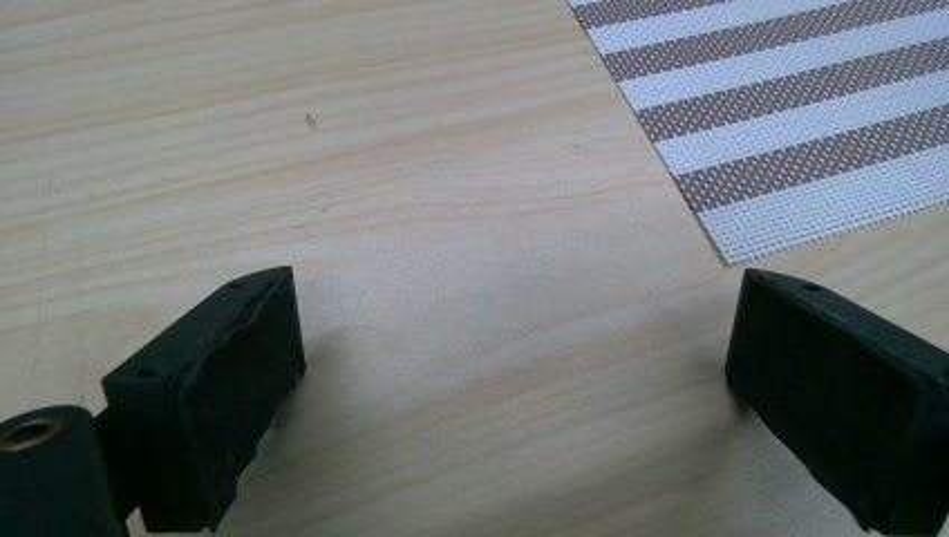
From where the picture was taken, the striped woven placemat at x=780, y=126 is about 0.13 meters away.
